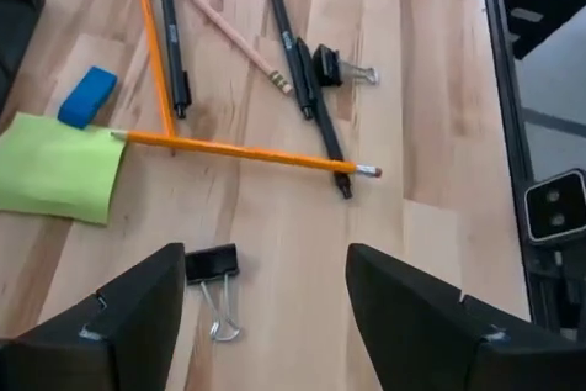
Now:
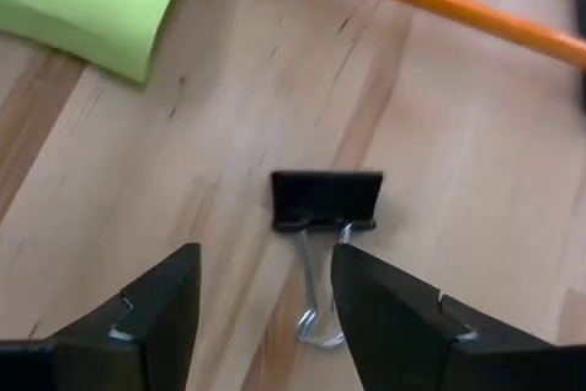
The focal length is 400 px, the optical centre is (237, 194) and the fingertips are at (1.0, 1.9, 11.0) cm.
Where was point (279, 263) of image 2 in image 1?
[194, 302]
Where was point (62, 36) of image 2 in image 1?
[59, 209]
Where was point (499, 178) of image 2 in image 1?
[303, 233]
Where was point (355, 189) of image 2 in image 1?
[225, 254]
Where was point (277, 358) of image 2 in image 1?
[203, 354]
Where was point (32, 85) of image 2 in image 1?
[45, 238]
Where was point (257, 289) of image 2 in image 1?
[184, 319]
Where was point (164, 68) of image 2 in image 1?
[115, 213]
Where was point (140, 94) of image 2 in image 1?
[105, 229]
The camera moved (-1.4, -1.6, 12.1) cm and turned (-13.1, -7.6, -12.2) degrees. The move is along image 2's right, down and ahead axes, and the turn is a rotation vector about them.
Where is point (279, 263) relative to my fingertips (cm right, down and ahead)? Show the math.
In image 1: (194, 302)
Lens distortion: small
With the camera's turn undone = (194, 302) rotated by (13.1, 7.6, 12.2) degrees = (236, 203)
Parallax in y = 203 - 263 = -60 px
Pixels from centre = 203 - 194 = 9 px
Depth = (focal length * move down - pixels from centre * move ahead) / parallax = (400 * (-1.6) - 9 * 12.1) / (-60) = (-640 - 108.9) / (-60) = -748.9 / (-60) = 12.5 cm
Right of the camera = (x - centre x) * depth / focal length = (279 - 237) * 12.5 / 400 = 1.3 cm
Down from the camera = (y - centre y) * depth / focal length = (263 - 194) * 12.5 / 400 = 2.2 cm
From the fingertips = (right, down, depth) - fingertips = (1.3, 2.2, 12.5) - (1.0, 1.9, 11.0) = (0.3, 0.3, 1.5) cm
Would the fingertips close on that exact spot? maybe
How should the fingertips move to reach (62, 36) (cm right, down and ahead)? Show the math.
In image 1: (59, 209)
Lens distortion: small
With the camera's turn undone = (59, 209) rotated by (13.1, 7.6, 12.2) degrees = (126, 87)
Parallax in x = 126 - 62 = 64 px
Pixels from centre = 126 - 237 = -111 px
Depth = (focal length * move right - pixels from centre * move ahead) / parallax = (400 * (-1.4) - (-111) * 12.1) / 64 = (-560 - (-1343.1)) / 64 = 783.1 / 64 = 12.2 cm
Right of the camera = (x - centre x) * depth / focal length = (62 - 237) * 12.2 / 400 = -5.3 cm
Down from the camera = (y - centre y) * depth / focal length = (36 - 194) * 12.2 / 400 = -4.8 cm
From the fingertips = (right, down, depth) - fingertips = (-5.3, -4.8, 12.2) - (1.0, 1.9, 11.0) = (-6.3, -6.7, 1.2) cm
Would the fingertips close on that exact spot? no
